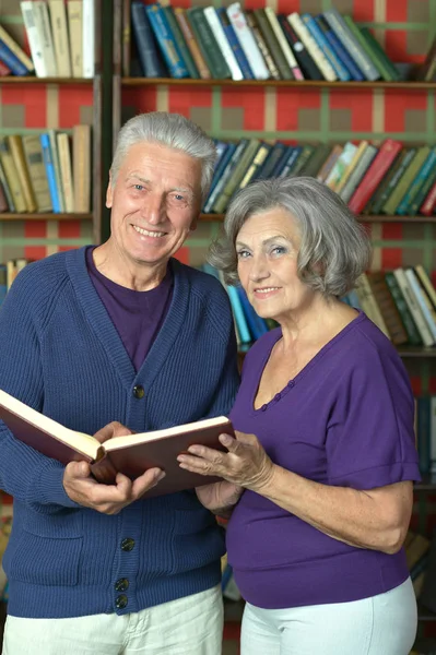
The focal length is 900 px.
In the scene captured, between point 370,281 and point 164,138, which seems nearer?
point 164,138

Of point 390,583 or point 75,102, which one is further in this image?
point 75,102

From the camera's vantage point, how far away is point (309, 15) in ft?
11.9

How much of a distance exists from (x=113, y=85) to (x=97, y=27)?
9.1 inches

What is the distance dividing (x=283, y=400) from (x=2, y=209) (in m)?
2.24

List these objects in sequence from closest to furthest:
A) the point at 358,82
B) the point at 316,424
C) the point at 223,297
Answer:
1. the point at 316,424
2. the point at 223,297
3. the point at 358,82

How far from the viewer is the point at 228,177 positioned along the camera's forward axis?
3654 millimetres

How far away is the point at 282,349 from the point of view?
1.91 meters

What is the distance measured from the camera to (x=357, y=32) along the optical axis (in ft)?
12.0

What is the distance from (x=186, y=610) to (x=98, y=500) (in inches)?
16.7

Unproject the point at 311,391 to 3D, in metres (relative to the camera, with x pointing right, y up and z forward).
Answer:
(0.18, -0.12, 1.69)

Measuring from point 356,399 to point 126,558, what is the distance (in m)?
0.54

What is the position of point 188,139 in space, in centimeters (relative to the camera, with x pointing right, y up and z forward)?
(-6, 38, 183)

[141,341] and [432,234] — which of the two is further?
[432,234]

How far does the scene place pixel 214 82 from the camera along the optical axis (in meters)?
3.60

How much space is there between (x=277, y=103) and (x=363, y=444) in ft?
8.38

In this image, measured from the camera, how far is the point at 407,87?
147 inches

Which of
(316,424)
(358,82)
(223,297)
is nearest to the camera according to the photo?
(316,424)

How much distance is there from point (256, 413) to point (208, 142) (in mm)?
567

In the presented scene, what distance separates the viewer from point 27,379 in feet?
5.63

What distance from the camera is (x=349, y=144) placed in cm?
367

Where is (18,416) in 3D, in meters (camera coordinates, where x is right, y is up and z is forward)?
(-0.33, -0.14, 1.46)

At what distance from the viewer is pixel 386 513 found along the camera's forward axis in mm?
1598
